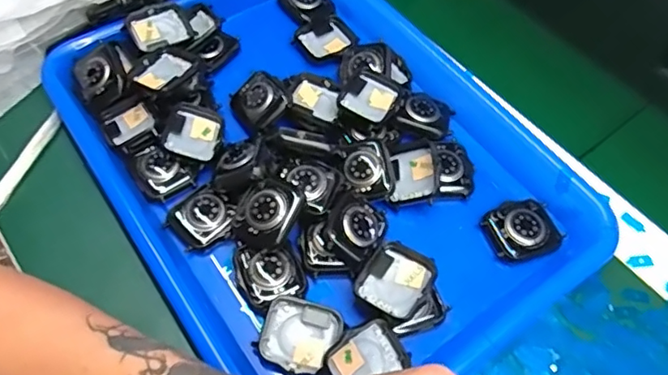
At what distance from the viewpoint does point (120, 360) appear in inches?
9.15

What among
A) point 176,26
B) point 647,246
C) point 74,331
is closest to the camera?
point 74,331

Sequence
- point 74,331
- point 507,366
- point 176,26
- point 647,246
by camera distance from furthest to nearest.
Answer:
1. point 176,26
2. point 647,246
3. point 507,366
4. point 74,331

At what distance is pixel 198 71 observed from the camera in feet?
1.218

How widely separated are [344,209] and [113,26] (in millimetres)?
222

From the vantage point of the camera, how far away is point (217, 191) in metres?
0.338

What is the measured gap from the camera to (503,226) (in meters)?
0.347

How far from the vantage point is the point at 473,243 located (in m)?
0.351

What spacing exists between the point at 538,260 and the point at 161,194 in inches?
9.43

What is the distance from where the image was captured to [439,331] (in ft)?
1.039

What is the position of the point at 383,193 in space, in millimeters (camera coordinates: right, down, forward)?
(32, 4, 351)

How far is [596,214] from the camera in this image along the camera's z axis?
13.38 inches

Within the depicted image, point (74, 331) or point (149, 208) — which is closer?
point (74, 331)

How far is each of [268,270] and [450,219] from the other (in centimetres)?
12.2

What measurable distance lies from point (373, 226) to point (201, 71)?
6.35 inches

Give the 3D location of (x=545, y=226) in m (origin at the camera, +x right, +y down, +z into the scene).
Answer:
(0.133, 0.024, 0.350)

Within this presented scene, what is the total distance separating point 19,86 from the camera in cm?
38.4

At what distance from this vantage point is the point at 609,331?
1.083ft

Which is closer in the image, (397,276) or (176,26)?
(397,276)

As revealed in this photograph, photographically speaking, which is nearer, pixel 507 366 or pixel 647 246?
pixel 507 366

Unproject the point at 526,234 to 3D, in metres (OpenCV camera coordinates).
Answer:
(0.119, 0.029, 0.345)

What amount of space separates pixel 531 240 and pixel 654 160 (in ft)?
2.638

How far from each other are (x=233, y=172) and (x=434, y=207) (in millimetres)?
131
